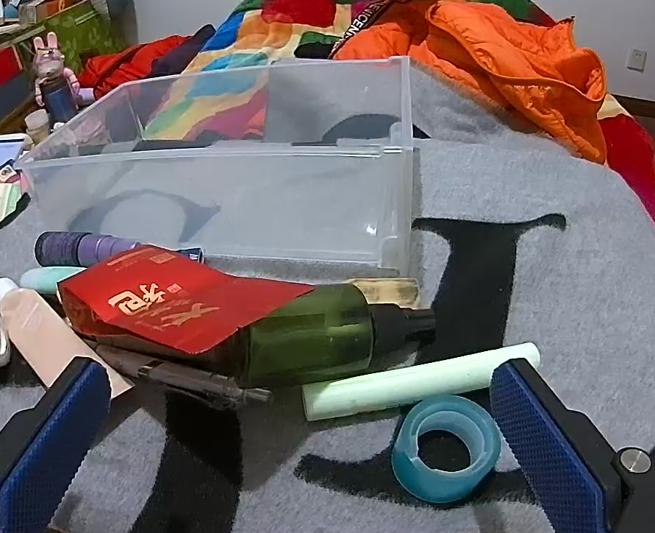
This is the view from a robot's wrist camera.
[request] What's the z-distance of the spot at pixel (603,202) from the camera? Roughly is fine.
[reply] About 29 cm.
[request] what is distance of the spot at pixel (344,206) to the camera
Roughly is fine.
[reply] About 23 cm.
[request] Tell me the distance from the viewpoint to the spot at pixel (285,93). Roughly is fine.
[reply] About 35 cm.
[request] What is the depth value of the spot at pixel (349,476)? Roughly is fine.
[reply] About 16 cm.
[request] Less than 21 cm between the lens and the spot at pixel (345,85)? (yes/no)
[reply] No.
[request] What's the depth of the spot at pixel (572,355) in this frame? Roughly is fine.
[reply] About 20 cm.
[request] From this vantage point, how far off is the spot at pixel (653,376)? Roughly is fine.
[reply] About 18 cm.
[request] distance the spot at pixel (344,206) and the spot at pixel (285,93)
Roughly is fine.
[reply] About 17 cm.
